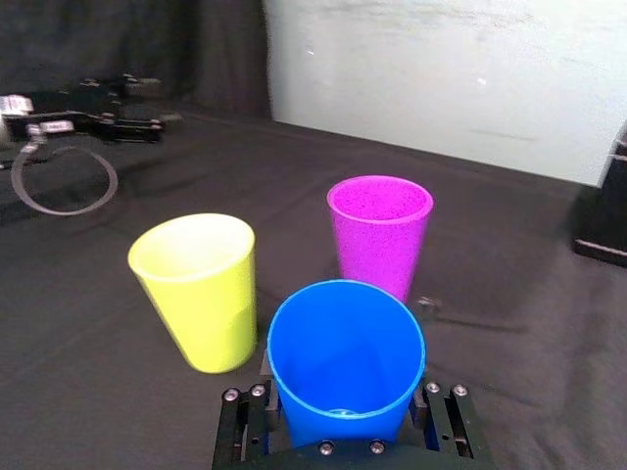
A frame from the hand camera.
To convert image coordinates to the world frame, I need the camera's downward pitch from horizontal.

~33 deg

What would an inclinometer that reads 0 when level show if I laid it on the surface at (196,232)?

~67 deg

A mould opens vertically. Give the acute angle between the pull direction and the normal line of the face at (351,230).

~81 deg

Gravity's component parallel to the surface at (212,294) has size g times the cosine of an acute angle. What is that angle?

~7 deg

